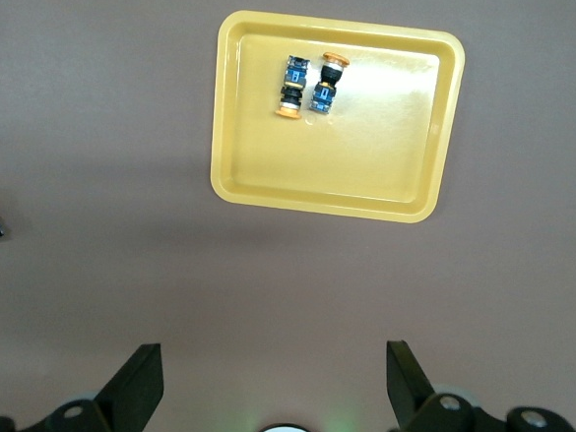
nearer item, the spot at (141, 28) vs the spot at (68, 362)	The spot at (141, 28).
camera range to the spot at (111, 11)	54.1 cm.
the spot at (406, 399) camera distance	12.1 cm.
range the spot at (68, 362) to the spot at (111, 11)	59.8 cm.
direct distance the spot at (405, 292)–the spot at (406, 399)	51.8 cm.
camera-to-spot at (405, 292) distance	61.2 cm.
measured depth of the spot at (494, 266)	58.9 cm.
